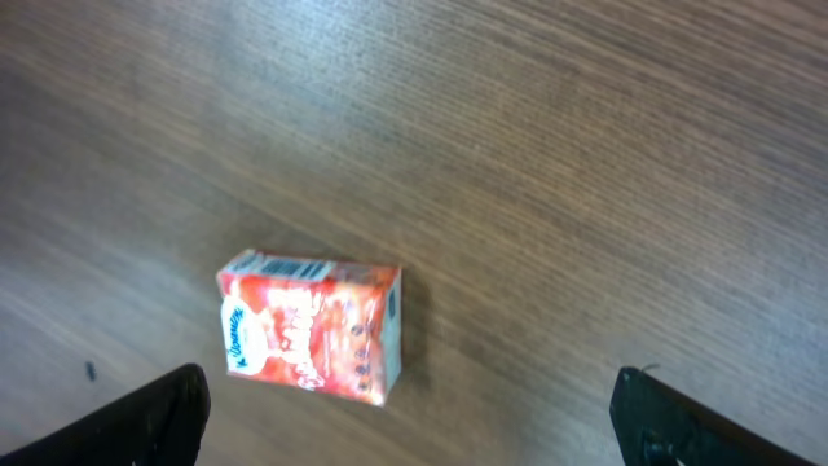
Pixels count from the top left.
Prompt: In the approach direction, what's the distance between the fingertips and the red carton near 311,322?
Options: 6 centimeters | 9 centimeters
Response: 6 centimeters

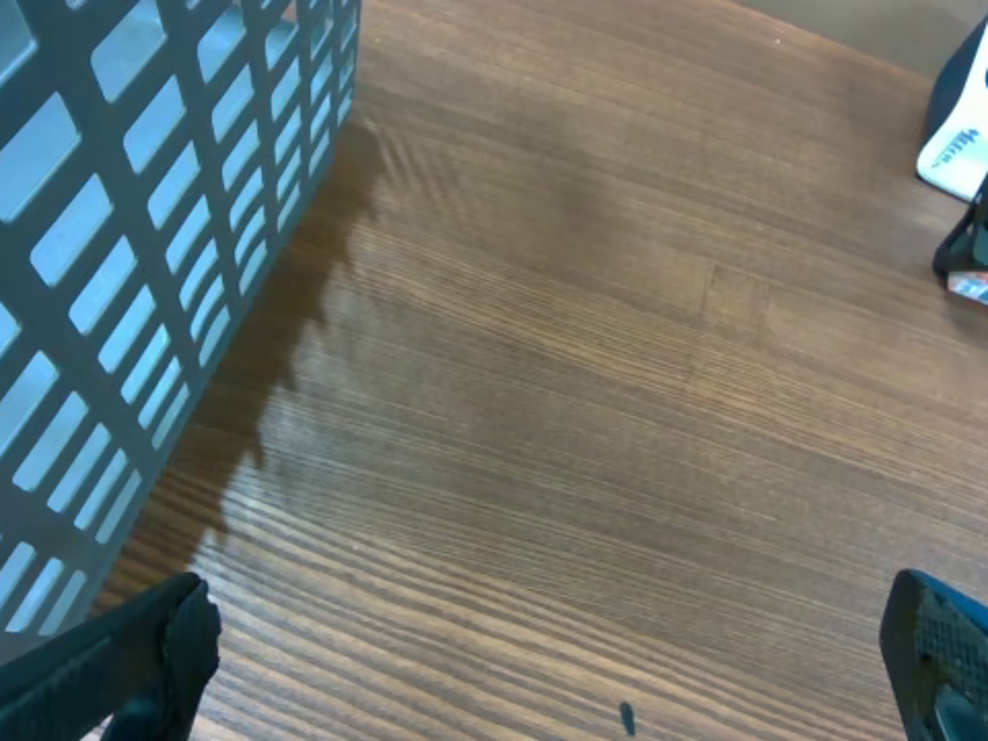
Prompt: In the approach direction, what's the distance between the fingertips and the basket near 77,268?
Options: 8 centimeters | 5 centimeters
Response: 8 centimeters

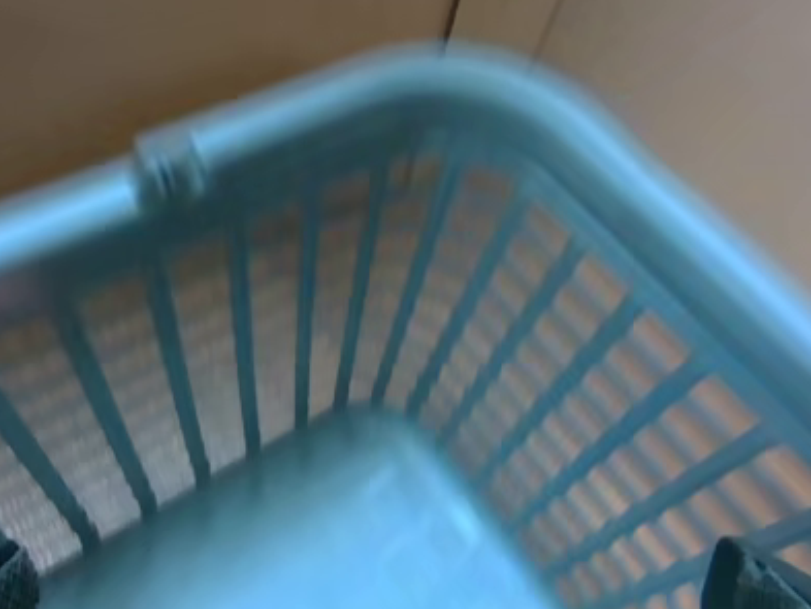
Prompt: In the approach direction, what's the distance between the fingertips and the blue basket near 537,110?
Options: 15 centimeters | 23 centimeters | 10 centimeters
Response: 23 centimeters

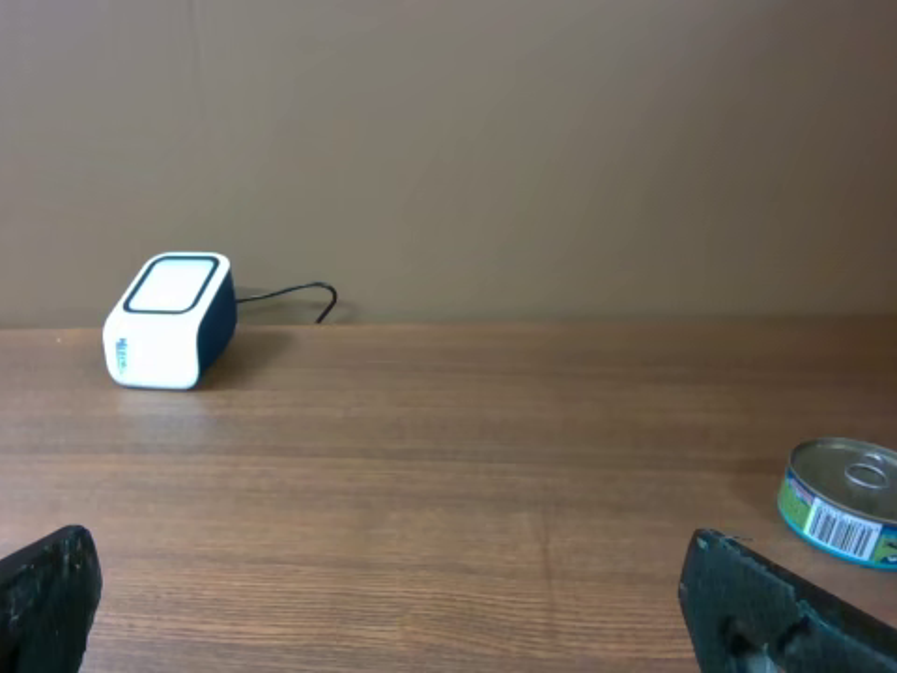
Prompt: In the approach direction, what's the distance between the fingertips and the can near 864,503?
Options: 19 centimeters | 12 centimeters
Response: 19 centimeters

